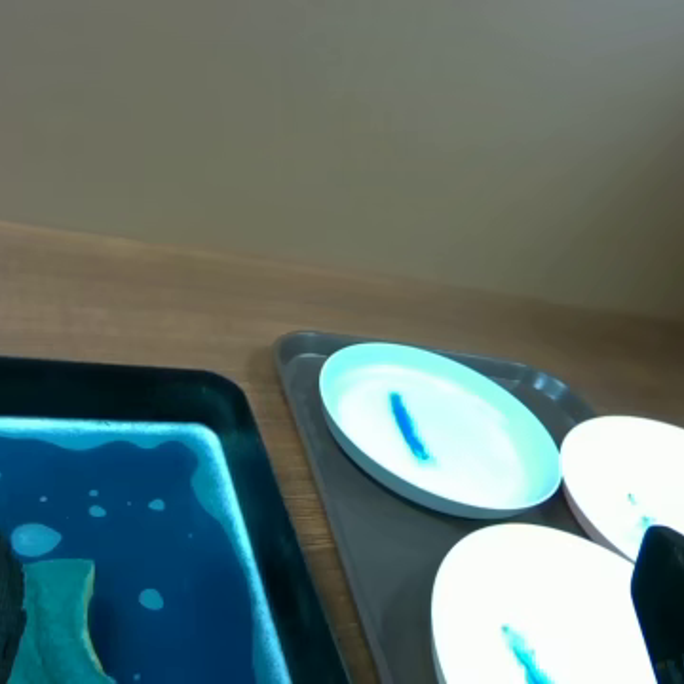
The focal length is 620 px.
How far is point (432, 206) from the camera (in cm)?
69.2
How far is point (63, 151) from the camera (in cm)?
53.6
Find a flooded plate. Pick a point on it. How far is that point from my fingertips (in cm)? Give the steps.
Where the fingertips would meet: pixel (322, 561), depth ≈ 9.5 cm
Flooded plate: pixel (430, 426), depth ≈ 46.3 cm
Forward = object depth − fingertip depth = 46.3 − 9.5 = 36.8 cm
Right of the fingertips ≈ 7.7 cm
Down from the fingertips ≈ 2.9 cm
Distance = √(forward² + right² + down²) = √(36.8² + 7.7² + 2.9²) = 37.7 cm
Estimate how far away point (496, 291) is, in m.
0.797
